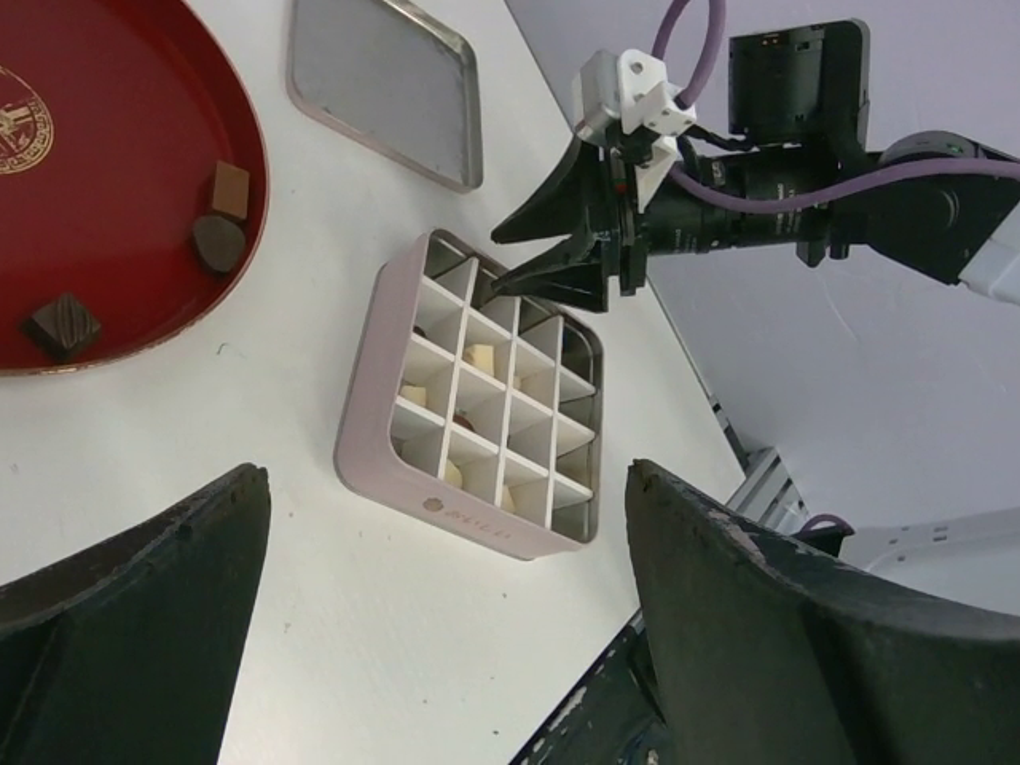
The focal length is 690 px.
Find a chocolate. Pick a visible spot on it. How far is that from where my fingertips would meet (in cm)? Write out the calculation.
Where the fingertips would meet: pixel (445, 471), depth: about 14.9 cm
Chocolate: pixel (61, 325), depth: about 32.8 cm
Ahead = object depth - fingertip depth = 32.8 - 14.9 = 17.9 cm
Right of the fingertips: about -18.6 cm
Down from the fingertips: about -4.7 cm
Straight-line distance = sqrt(ahead^2 + right^2 + down^2) = sqrt(17.9^2 + (-18.6)^2 + (-4.7)^2) = 26.2 cm
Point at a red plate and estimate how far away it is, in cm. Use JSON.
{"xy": [23, 123], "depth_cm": 36.4}
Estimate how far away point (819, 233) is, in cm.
39.6
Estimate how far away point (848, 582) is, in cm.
8.3
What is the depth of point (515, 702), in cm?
45.1
